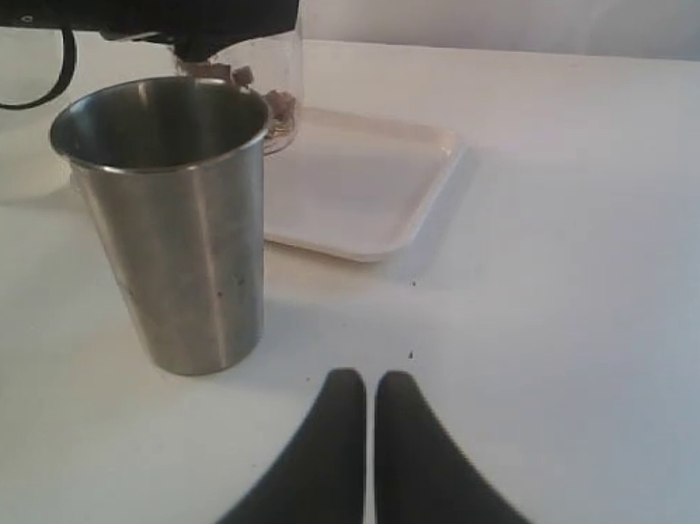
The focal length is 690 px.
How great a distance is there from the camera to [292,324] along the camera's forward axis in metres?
0.368

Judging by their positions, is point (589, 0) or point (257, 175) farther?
point (589, 0)

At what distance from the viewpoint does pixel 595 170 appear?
0.495 meters

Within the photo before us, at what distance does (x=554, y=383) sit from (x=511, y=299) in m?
0.064

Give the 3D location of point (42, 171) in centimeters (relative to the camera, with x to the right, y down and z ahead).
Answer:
(-20.9, -6.2, 47.8)

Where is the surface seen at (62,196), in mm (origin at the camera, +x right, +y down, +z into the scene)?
(-197, -45, 479)

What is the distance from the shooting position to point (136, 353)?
353 millimetres

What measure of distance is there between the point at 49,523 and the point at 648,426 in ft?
0.832

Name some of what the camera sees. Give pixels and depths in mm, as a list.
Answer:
- steel tumbler (174,217): 267 mm
- measuring cup (275,76): 413 mm
- white tray (364,188): 478 mm

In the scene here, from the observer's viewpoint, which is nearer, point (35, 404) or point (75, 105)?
point (75, 105)

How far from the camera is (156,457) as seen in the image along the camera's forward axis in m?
0.301

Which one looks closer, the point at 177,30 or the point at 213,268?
the point at 213,268

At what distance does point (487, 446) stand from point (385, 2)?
52.8cm

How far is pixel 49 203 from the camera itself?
1.551 ft

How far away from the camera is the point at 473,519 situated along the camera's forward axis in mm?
73

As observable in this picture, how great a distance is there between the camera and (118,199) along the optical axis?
0.849 ft

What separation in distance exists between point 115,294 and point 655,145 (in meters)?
0.400

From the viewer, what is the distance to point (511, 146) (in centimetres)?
52.7
